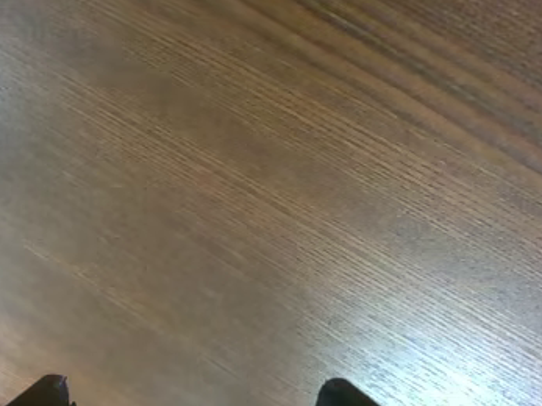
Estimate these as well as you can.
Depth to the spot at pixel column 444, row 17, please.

I'd say 23.5 cm.

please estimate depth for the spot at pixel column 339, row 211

The depth is 26.4 cm.

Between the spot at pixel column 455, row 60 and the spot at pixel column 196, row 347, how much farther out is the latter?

My estimate is 5.7 cm.

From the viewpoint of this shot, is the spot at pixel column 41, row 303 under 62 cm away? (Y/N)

Y.

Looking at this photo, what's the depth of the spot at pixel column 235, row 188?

Maybe 26.7 cm.

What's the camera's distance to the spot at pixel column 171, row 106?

Its depth is about 26.0 cm.

